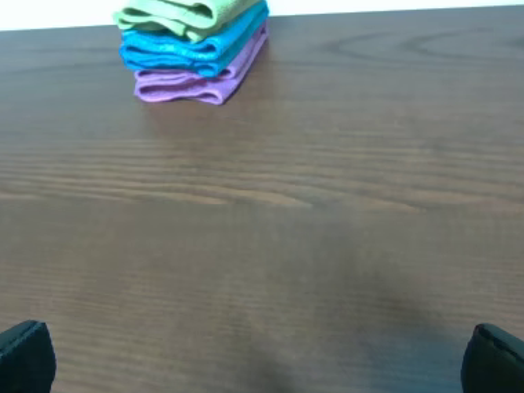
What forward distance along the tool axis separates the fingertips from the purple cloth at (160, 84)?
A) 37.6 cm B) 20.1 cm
A
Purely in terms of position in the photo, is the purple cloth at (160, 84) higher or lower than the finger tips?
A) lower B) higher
B
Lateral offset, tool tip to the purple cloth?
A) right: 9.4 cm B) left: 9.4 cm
B
